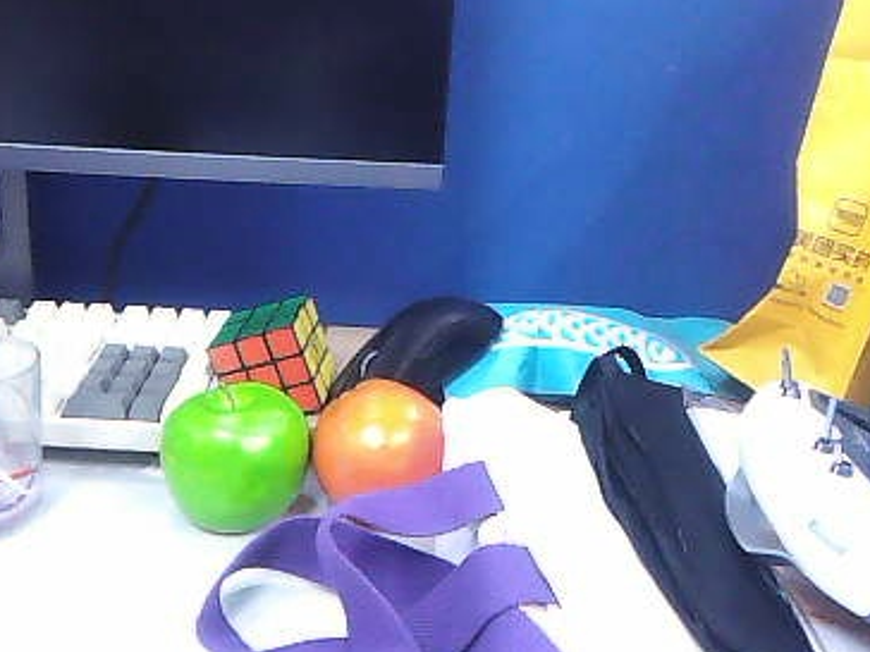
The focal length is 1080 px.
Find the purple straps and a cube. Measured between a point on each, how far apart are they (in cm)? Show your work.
Purple straps: pixel (419, 631), depth ~ 45.6 cm
Cube: pixel (268, 354), depth ~ 65.5 cm
Offset in the image plane ~ 13.6 cm
Depth offset = 65.5 - 45.6 = 19.9 cm
Distance = sqrt(offset in the image plane**2 + depth offset**2) = sqrt(13.6**2 + 19.9**2) = 24.1 cm
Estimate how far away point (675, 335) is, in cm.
75.4
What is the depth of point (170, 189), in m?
0.77
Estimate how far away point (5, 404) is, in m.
0.55
